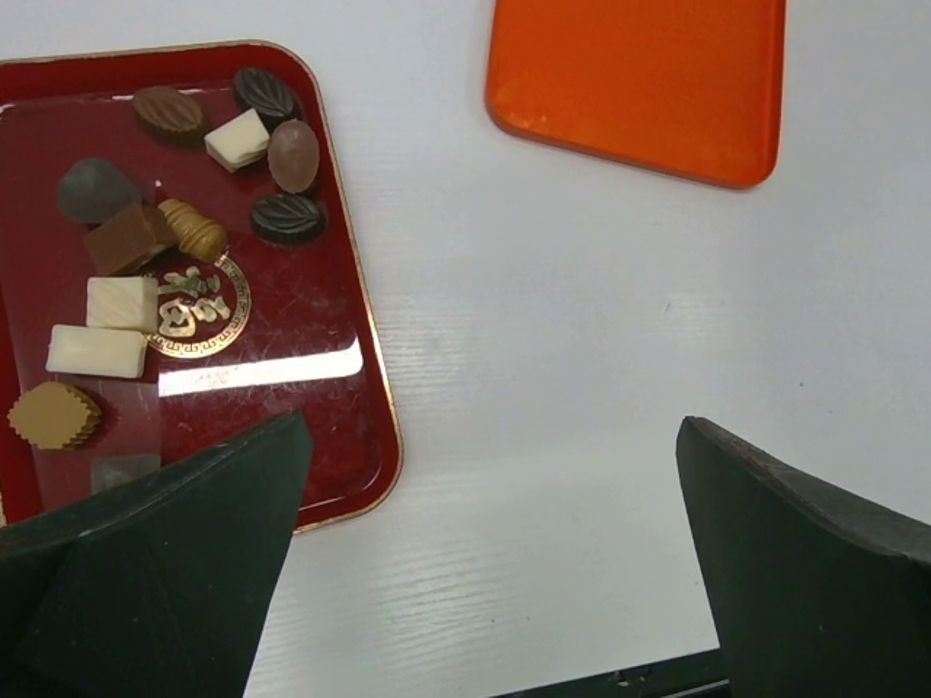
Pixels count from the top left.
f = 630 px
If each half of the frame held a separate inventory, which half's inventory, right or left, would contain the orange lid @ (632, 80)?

right

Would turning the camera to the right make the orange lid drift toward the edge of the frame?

no

